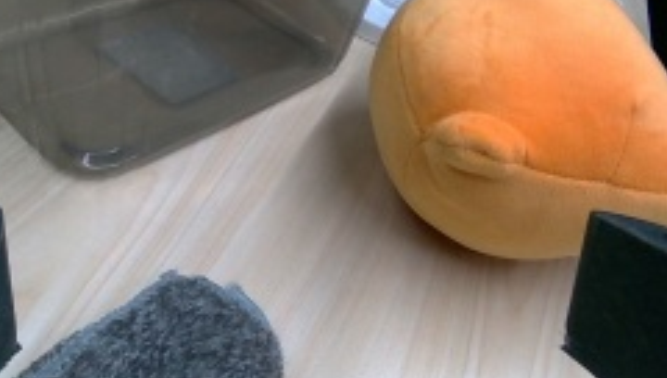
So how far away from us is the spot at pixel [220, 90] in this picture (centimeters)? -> 28 centimetres
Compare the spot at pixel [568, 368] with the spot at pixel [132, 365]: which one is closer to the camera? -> The spot at pixel [132, 365]
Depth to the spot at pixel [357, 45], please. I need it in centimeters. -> 39 centimetres
